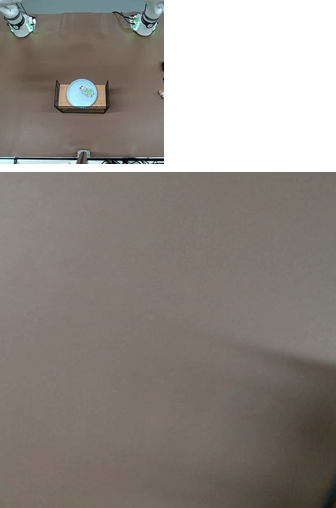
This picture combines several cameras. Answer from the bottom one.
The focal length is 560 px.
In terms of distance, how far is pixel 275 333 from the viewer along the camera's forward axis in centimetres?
57.7

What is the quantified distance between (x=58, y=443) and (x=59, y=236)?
21.1 cm

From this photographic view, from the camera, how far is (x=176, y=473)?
1.891 feet

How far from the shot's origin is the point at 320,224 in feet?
1.883

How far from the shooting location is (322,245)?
57.5 centimetres

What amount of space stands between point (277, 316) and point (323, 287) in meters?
0.051

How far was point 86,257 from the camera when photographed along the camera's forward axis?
21.77 inches

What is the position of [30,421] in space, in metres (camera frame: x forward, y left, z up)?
(0.558, 0.141, -0.084)

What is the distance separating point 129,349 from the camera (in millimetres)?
563

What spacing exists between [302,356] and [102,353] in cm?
19.8

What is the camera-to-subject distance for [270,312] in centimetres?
57.5

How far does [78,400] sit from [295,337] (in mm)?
225

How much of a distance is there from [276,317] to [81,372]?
20.1 centimetres

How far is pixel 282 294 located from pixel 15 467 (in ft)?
1.054

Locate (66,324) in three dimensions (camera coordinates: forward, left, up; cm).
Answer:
(55.5, 10.2, 1.5)

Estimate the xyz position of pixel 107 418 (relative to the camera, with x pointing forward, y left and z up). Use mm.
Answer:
(566, 63, -80)

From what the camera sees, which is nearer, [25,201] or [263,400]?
[25,201]

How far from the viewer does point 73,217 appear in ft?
1.803

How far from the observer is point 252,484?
585 mm
